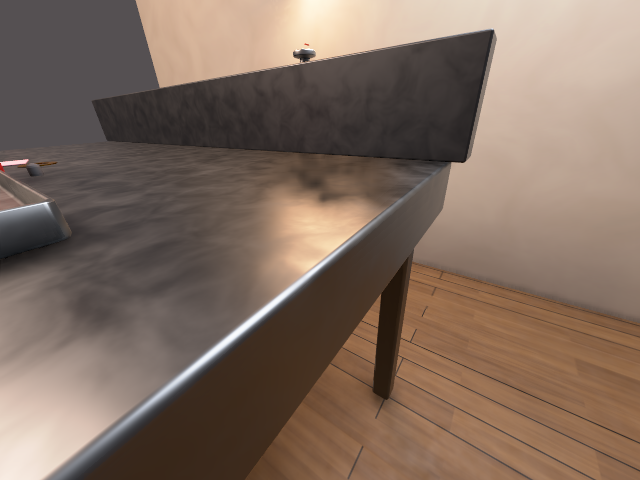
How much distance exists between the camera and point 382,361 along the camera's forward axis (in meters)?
0.786

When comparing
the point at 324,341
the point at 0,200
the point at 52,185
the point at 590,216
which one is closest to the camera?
the point at 324,341

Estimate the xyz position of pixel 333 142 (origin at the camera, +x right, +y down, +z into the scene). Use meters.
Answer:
(0.036, -0.259, 0.667)

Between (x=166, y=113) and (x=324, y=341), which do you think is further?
(x=166, y=113)

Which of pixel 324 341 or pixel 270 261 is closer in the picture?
pixel 270 261

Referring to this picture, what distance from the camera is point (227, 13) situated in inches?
67.26

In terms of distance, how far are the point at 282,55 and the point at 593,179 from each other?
173.7 centimetres

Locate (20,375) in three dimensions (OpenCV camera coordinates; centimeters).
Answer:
(-13.7, 6.2, 11.5)

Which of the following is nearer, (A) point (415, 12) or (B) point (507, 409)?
(B) point (507, 409)

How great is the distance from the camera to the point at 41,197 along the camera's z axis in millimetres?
246

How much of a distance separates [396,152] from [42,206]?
585mm

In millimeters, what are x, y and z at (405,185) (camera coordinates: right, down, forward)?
(130, -83, 382)

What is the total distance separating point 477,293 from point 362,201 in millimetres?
1321

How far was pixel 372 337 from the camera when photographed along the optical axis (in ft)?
3.604

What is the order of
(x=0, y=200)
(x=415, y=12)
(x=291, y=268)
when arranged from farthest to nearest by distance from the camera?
(x=415, y=12)
(x=0, y=200)
(x=291, y=268)

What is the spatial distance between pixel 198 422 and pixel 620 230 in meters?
1.594

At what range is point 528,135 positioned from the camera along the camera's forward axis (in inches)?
42.69

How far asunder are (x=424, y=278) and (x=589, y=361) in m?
0.701

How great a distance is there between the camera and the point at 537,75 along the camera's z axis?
39.41 inches

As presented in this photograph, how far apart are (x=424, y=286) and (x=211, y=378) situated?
4.730ft

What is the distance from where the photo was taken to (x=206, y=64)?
6.567 ft

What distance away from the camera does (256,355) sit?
14.6 cm

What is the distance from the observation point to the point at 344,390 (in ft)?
2.931
